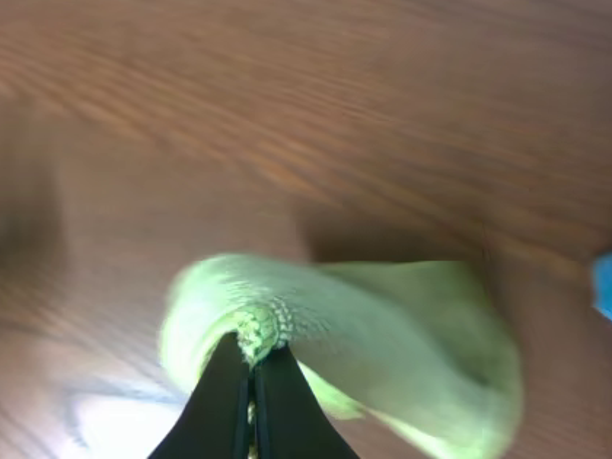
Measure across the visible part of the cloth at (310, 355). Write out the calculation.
True size ≈ 25.8 cm
Edge pixels: (160, 350), (520, 363)
Size in the image = √((520 − 160)² + (363 − 350)²) = 360 px
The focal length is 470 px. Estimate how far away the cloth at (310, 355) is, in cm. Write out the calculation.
Depth = focal length × true size / size in the image = 470 × 25.8 / 360 = 33.7 cm
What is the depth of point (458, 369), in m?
0.32
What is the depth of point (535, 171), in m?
0.36
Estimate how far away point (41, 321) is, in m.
0.40
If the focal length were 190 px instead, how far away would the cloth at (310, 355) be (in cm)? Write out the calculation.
Depth = focal length × true size / size in the image = 190 × 25.8 / 360 = 13.6 cm
